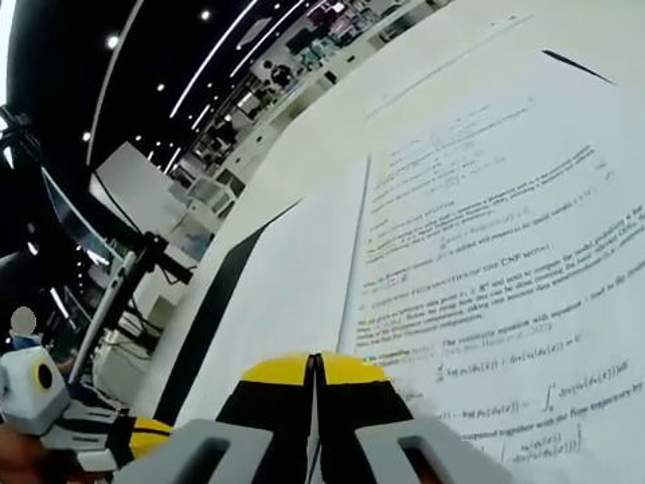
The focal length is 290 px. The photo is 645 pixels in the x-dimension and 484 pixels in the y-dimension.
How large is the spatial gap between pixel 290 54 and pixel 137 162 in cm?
356.2

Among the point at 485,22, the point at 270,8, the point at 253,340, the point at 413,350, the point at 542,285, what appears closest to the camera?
the point at 542,285

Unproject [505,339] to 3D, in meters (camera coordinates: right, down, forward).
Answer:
(0.065, 0.035, 0.081)

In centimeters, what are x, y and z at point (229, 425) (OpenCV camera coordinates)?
(-2.3, 4.7, 5.8)

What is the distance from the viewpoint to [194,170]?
4.916 metres

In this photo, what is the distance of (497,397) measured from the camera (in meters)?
0.070

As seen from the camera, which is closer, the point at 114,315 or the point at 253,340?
the point at 253,340

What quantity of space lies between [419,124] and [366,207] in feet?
0.385

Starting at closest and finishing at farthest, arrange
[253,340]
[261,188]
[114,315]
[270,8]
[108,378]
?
[253,340] < [114,315] < [261,188] < [108,378] < [270,8]

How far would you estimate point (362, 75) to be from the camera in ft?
2.218

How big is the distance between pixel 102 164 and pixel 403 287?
511.2 centimetres

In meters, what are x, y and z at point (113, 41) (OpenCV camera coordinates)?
(-2.103, -2.035, 1.736)

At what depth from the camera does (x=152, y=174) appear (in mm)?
3998

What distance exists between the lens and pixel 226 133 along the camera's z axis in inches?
187.35

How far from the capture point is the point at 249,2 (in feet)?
11.428

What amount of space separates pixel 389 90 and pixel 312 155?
6.80 inches

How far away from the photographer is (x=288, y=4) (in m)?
4.406

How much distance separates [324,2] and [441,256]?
5.319 m

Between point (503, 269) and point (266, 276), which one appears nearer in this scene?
point (503, 269)

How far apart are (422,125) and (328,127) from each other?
0.338 metres

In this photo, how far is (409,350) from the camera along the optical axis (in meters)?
0.111

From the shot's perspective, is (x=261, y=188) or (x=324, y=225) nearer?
(x=324, y=225)

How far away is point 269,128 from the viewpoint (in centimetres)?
246.2
